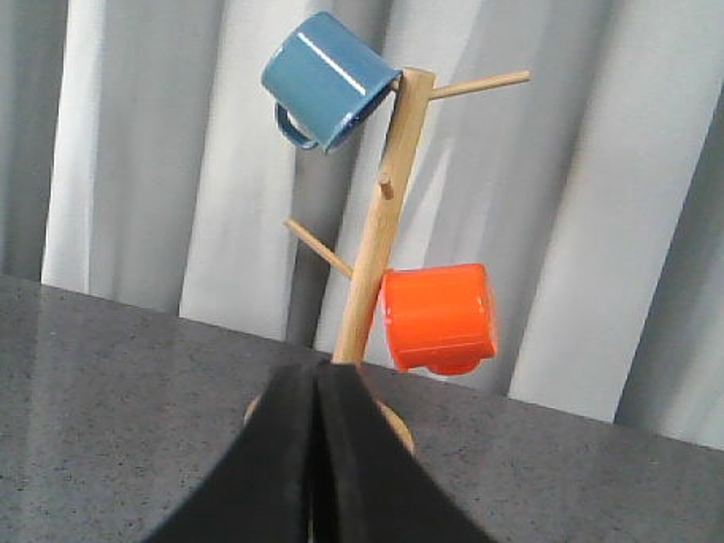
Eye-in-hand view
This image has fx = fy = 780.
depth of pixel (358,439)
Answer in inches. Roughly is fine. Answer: about 4 in
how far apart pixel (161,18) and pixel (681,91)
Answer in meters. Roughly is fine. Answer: about 0.42 m
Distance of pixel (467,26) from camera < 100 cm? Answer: yes
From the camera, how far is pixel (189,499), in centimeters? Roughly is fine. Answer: about 8 cm
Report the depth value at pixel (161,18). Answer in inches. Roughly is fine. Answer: about 26 in
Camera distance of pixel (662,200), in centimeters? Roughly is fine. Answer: about 63 cm
